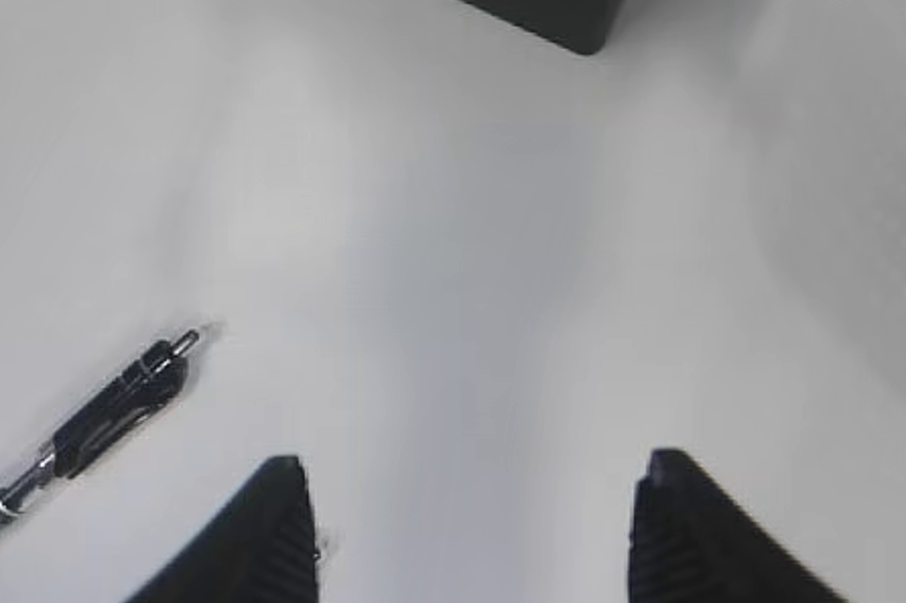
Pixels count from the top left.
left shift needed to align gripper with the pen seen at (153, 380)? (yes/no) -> yes
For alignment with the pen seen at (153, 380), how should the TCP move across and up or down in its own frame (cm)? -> You'd move 9.1 cm to the left and 7.8 cm down.
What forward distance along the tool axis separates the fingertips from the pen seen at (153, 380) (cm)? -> About 15.9 cm, forward only.
